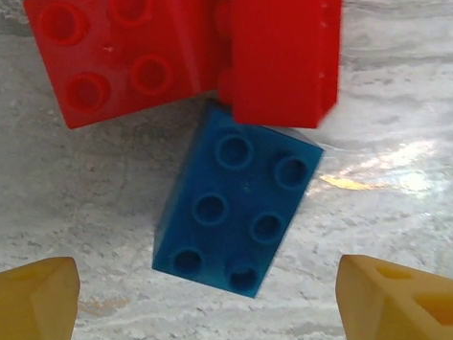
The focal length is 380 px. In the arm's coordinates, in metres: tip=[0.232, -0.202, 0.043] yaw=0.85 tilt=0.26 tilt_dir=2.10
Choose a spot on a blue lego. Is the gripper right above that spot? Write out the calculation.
Blue lego: pixel (246, 174)
Spot straight below the gripper: (203, 258)
Error right in the picture ≈ 0.011 m
Error up in the picture ≈ 0.023 m
Picture right, in the arm's axes = (cos(yaw), sin(yaw)) = (cos(0.85), sin(0.85)) = (0.660, 0.751)
Picture up, in the arm's axes = (-sin(yaw), cos(yaw)) = (-0.751, 0.660)
Move = error right × picture right + error up × picture up = 0.011 × (0.660, 0.751) + 0.023 × (-0.751, 0.660) = (-0.010, 0.023) m
New position = tip + move = (0.232, -0.202) + (-0.010, 0.023) = (0.222, -0.179) m
Length of the move = √((-0.010)² + 0.023²) = 0.025 m
Lined up (within 0.02 m)? 0.025 ≥ 0.02, so no
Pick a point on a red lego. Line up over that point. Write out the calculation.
Red lego: pixel (129, 40)
Spot straight below the gripper: (203, 258)
Error right in the picture ≈ -0.017 m
Error up in the picture ≈ 0.057 m
Picture right, in the arm's axes = (cos(yaw), sin(yaw)) = (cos(0.85), sin(0.85)) = (0.660, 0.751)
Picture up, in the arm's axes = (-sin(yaw), cos(yaw)) = (-0.751, 0.660)
Move = error right × picture right + error up × picture up = -0.017 × (0.660, 0.751) + 0.057 × (-0.751, 0.660) = (-0.054, 0.025) m
New position = tip + move = (0.232, -0.202) + (-0.054, 0.025) = (0.178, -0.177) m
Length of the move = √((-0.054)² + 0.025²) = 0.060 m
Lined up to begin with (within 0.02 m)? 0.060 ≥ 0.02, so no
